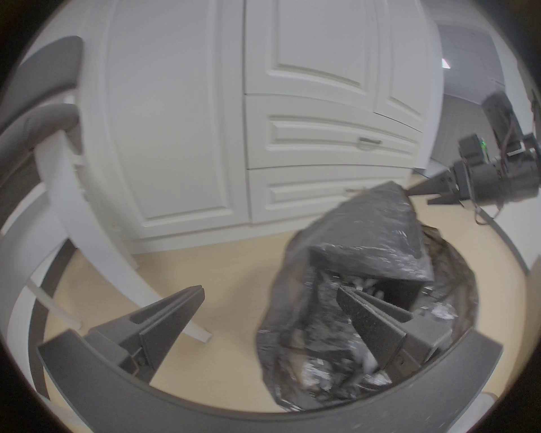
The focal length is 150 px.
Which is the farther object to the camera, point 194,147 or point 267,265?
point 267,265

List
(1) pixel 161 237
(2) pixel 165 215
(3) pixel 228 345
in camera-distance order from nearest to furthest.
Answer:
(3) pixel 228 345
(2) pixel 165 215
(1) pixel 161 237

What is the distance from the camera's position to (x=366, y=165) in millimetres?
447

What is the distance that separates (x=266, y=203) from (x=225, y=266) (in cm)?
23.6

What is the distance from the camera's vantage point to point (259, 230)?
51.7 centimetres

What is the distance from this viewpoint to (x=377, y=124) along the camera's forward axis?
357 millimetres

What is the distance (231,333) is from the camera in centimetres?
28.2

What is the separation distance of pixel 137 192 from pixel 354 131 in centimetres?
64.6

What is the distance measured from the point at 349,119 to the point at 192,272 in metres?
0.657

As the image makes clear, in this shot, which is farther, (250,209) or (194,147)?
(250,209)

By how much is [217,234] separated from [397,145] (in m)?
0.761

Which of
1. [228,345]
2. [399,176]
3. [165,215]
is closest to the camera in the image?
[228,345]

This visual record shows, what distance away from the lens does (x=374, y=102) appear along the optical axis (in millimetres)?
313

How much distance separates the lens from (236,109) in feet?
0.900

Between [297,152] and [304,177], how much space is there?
8.2cm

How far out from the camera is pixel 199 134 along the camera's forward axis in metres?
0.286

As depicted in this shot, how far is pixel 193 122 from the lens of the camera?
0.266m

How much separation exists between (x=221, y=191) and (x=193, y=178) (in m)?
0.081

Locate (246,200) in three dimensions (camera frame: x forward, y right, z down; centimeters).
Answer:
(42.2, -6.9, -5.0)

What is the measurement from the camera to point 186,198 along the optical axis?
0.367 metres

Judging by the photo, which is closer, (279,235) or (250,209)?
(250,209)

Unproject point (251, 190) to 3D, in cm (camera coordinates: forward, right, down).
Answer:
(40.7, -5.3, -7.4)

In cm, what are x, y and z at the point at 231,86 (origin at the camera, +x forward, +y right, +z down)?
(24.1, -8.3, -27.8)
